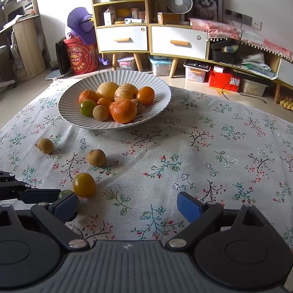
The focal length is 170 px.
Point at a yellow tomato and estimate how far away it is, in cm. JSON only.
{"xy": [83, 184], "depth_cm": 19.1}
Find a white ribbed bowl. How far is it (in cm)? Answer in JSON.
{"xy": [158, 109], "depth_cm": 25.2}
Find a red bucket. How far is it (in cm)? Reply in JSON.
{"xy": [81, 57], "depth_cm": 117.6}
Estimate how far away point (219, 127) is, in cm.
26.8
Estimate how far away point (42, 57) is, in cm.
148.9
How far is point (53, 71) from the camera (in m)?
1.474
